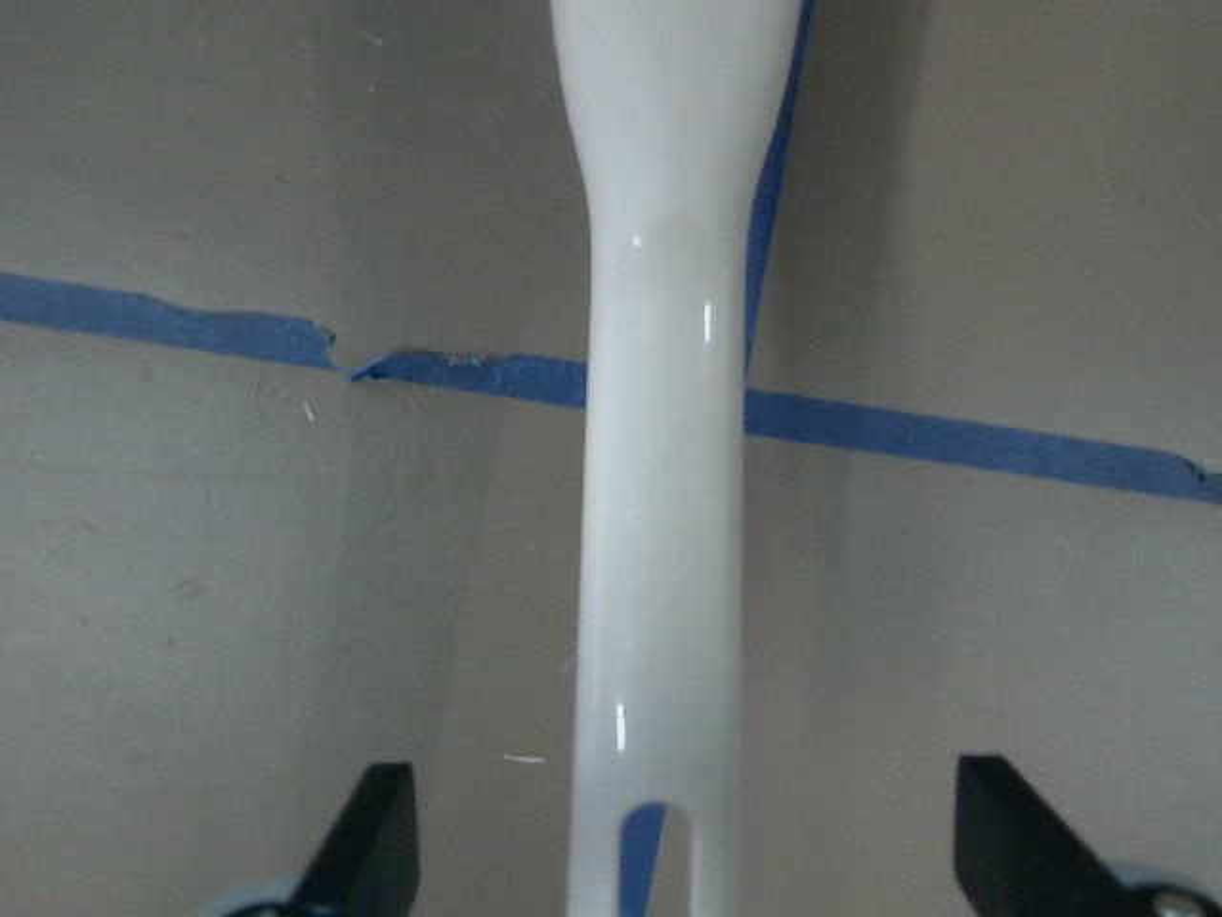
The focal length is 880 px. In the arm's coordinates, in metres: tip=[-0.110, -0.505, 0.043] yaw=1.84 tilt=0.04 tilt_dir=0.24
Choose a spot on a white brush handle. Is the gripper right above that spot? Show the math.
White brush handle: at (673, 81)
Going straight down, the gripper lands at: (668, 687)
Gap right in the image ≈ -0.002 m
Gap up in the image ≈ 0.117 m
Image right, in the arm's axes = (cos(yaw), sin(yaw)) = (cos(1.84), sin(1.84)) = (-0.266, 0.964)
Image up, in the arm's axes = (-sin(yaw), cos(yaw)) = (-0.964, -0.266)
Move = gap right × image right + gap up × image up = -0.002 × (-0.266, 0.964) + 0.117 × (-0.964, -0.266) = (-0.112, -0.033) m
Goal = tip + move = (-0.110, -0.505) + (-0.112, -0.033) = (-0.222, -0.538) m
Distance to move = √((-0.112)² + (-0.033)²) = 0.117 m
Lined up (within 0.02 m)? 0.117 ≥ 0.02, so no
